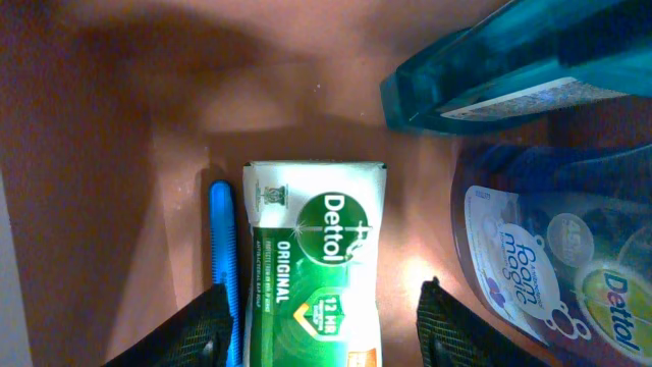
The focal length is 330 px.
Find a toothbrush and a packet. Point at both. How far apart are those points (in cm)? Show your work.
Toothbrush: pixel (220, 195), depth ≈ 14.0 cm
Packet: pixel (313, 200), depth ≈ 12.4 cm
Offset across the image ≈ 4.0 cm
Depth offset = 14.0 − 12.4 = 1.6 cm
Distance = √(offset across the image² + depth offset²) = √(4.0² + 1.6²) = 4.3 cm
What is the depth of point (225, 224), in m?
0.14
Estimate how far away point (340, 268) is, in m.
0.13
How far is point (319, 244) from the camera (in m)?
0.12
